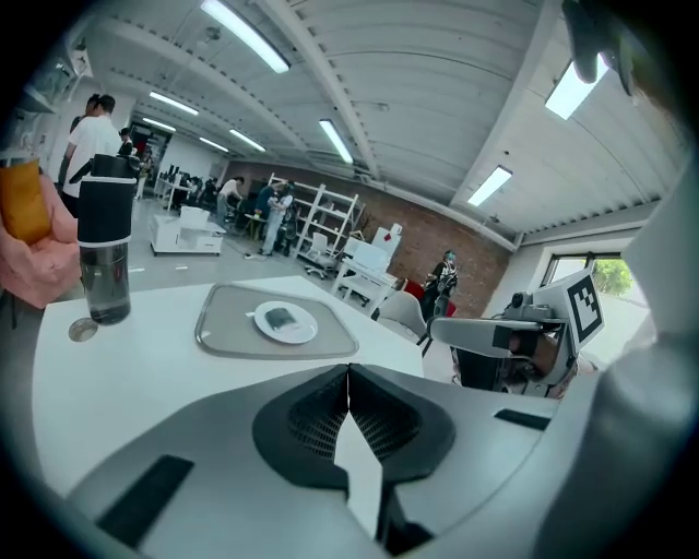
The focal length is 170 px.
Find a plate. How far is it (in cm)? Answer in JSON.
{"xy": [307, 331], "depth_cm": 38.6}
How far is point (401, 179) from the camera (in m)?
3.553
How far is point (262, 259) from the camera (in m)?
2.962
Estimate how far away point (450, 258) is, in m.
2.664
